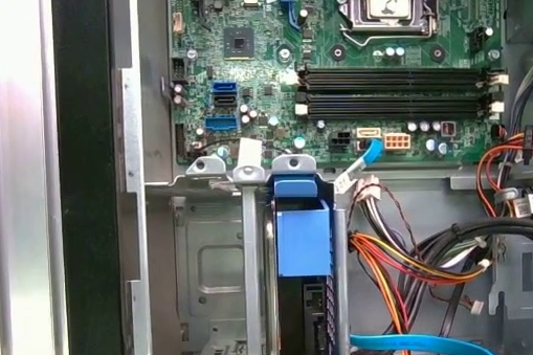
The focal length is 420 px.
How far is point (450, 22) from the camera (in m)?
0.31
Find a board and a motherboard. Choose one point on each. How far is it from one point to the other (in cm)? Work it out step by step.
Board: at (202, 43), depth ≈ 30.1 cm
Motherboard: at (314, 59), depth ≈ 30.7 cm
Offset across the image ≈ 8.3 cm
Depth offset = 30.7 - 30.1 = 0.6 cm
Total distance = √(offset across the image² + depth offset²) = √(8.3² + 0.6²) = 8.3 cm
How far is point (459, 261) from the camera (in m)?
0.31
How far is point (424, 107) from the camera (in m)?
0.31
